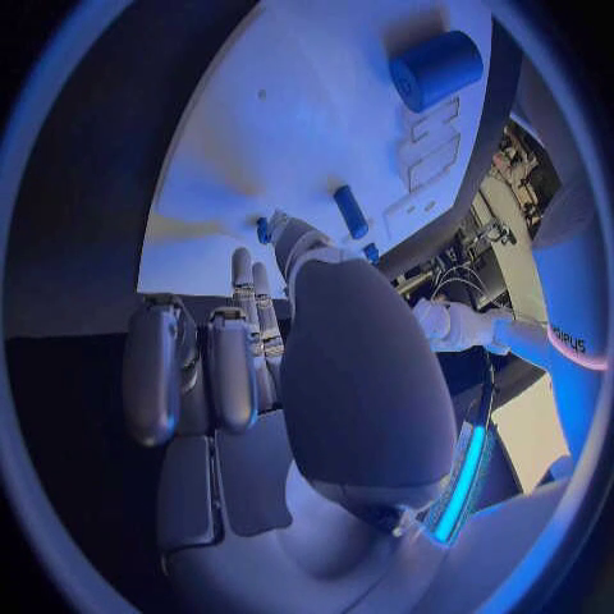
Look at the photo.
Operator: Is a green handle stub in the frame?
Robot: no
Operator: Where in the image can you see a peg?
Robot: (348, 211)
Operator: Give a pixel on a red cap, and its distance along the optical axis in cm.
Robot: no red cap in view
